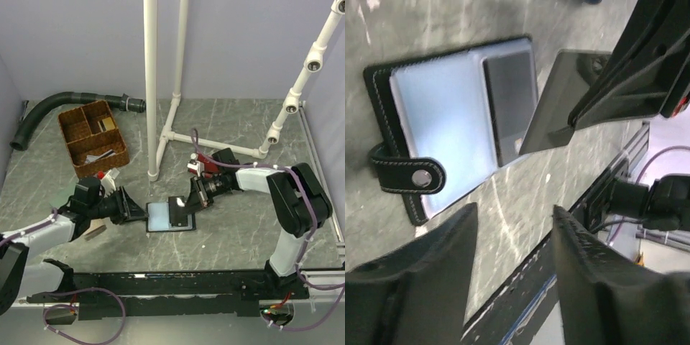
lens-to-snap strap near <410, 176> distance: 16.7 cm
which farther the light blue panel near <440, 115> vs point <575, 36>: point <575, 36>
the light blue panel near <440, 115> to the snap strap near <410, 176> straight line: 5.0 cm
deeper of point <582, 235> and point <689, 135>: point <689, 135>
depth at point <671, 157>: 74.3 cm
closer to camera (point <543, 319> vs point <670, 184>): point <543, 319>
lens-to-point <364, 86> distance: 16.8 cm
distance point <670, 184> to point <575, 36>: 27.1 cm
